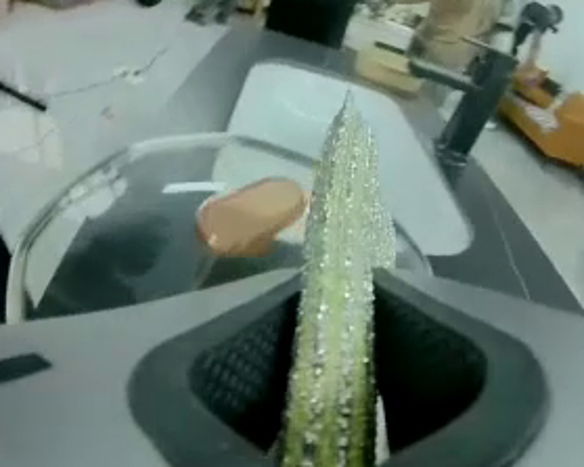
Seen from the camera, which is farther off, the surface at x=170, y=65 or the lid located at x=116, y=225?
surface at x=170, y=65
From the camera, how far is the surface at x=189, y=218 in cm? Number only.
26.3
I need to know: is the sponge located at x=335, y=277 nearer the camera than the surface at x=474, y=269 is? (Y/N)
Y
